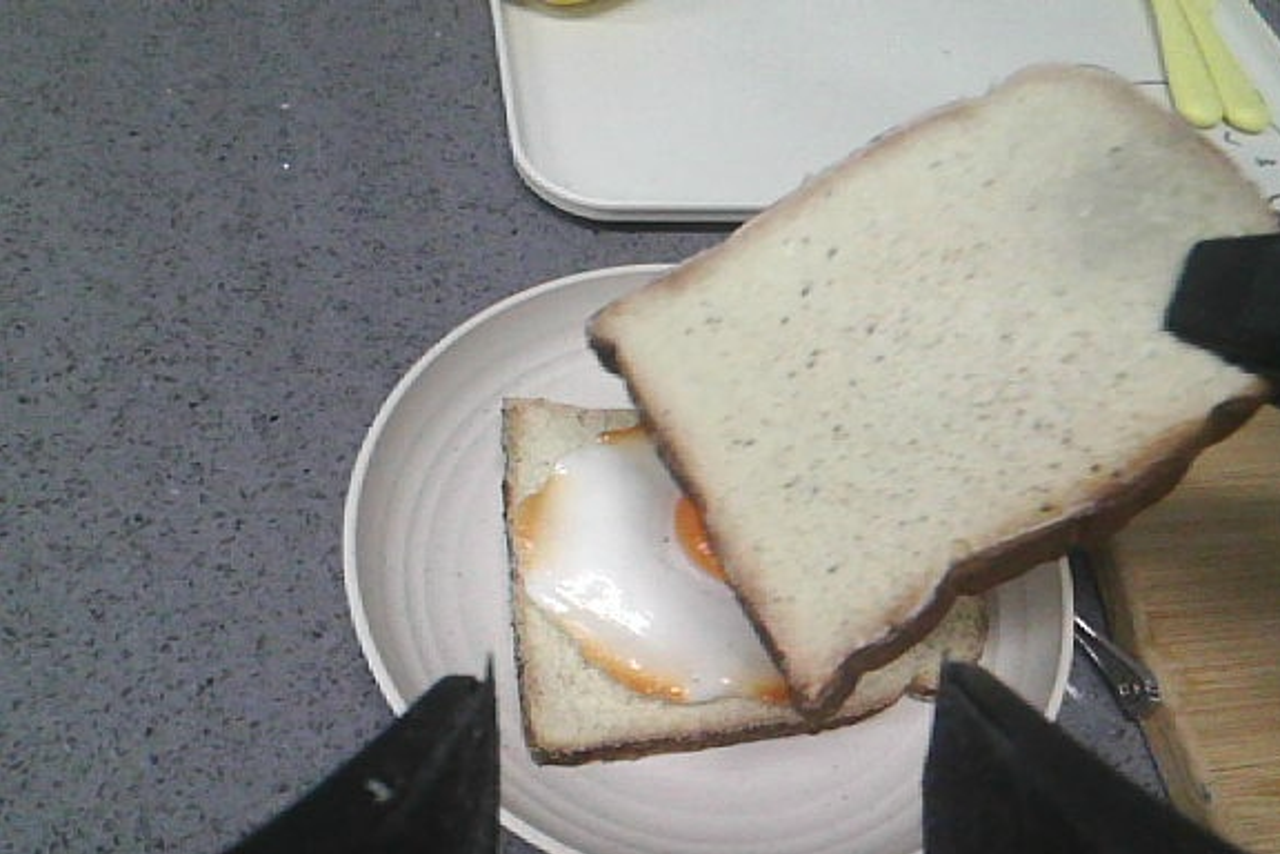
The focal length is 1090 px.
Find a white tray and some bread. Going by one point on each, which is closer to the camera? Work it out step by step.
White tray: pixel (654, 110), depth ~ 43.7 cm
Bread: pixel (916, 388), depth ~ 22.0 cm
Compare the depths: 22.0 < 43.7
Closer to the camera: bread
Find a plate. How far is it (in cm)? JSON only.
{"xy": [792, 817], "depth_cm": 27.9}
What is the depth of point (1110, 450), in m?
0.210
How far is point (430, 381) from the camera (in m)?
0.313
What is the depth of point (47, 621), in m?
0.278
